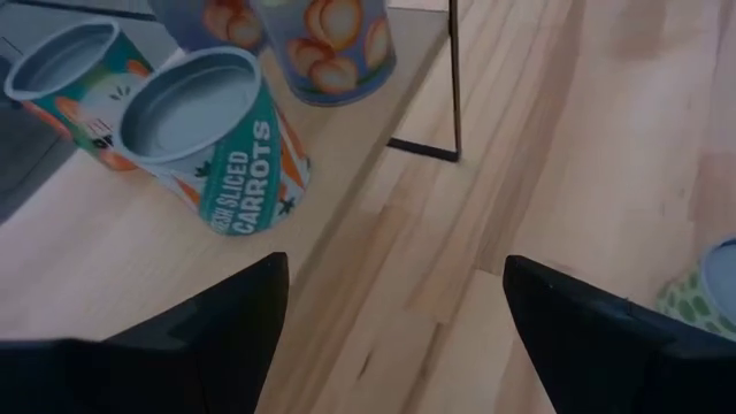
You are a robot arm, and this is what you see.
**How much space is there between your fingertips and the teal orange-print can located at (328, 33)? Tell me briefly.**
4.9 inches away.

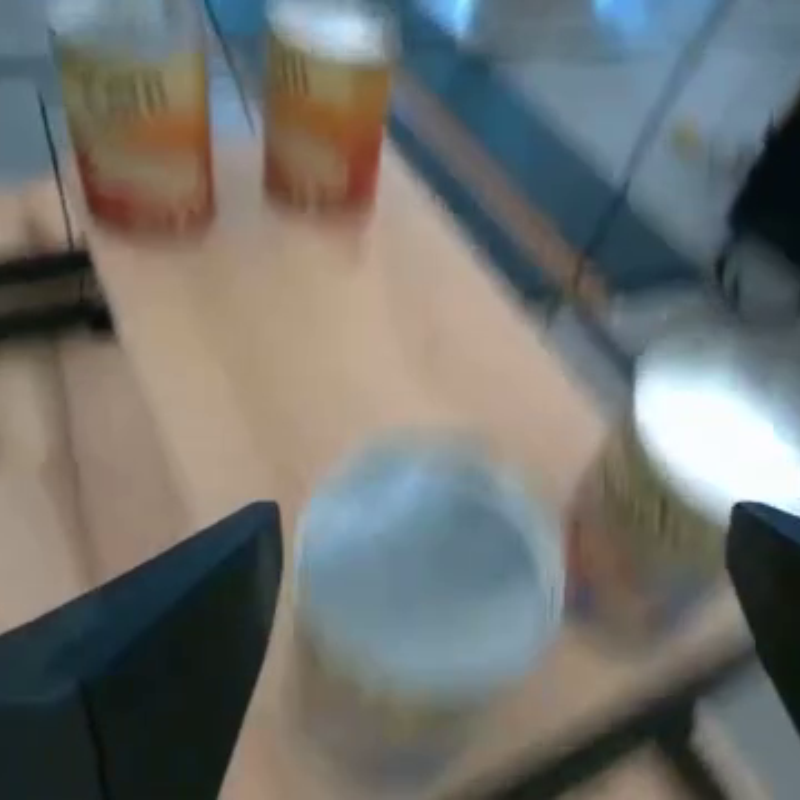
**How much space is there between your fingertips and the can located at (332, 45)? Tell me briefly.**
11.8 inches away.

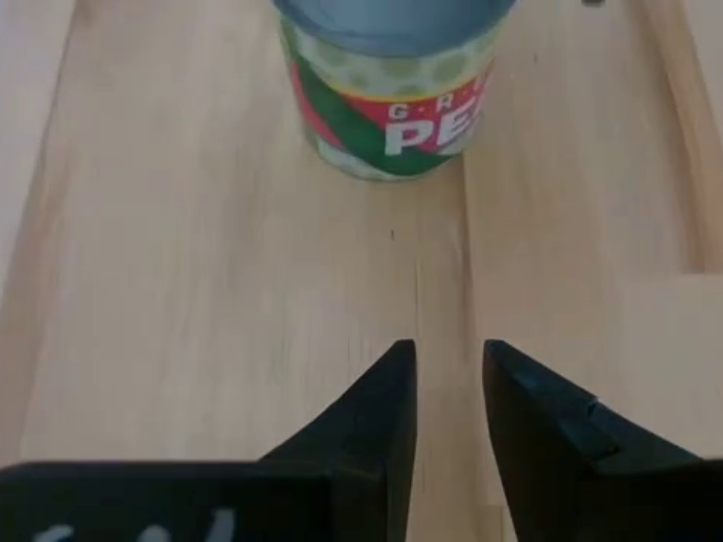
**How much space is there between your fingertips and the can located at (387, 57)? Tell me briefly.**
2.7 inches away.

